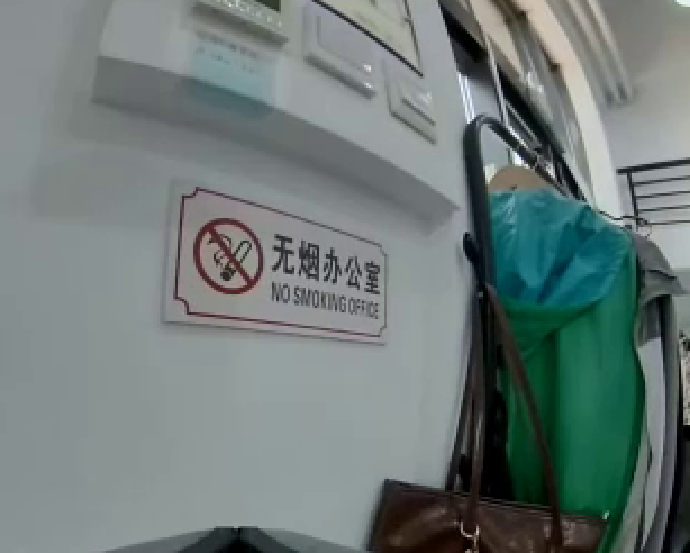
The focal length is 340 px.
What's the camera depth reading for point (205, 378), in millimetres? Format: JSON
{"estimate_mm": 237}
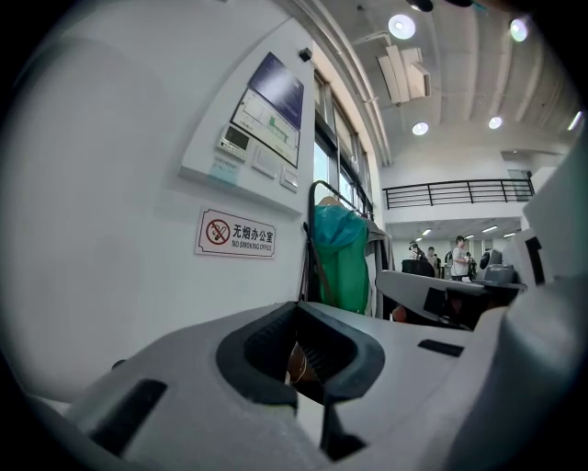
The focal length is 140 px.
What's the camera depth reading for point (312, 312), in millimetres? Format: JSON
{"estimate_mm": 88}
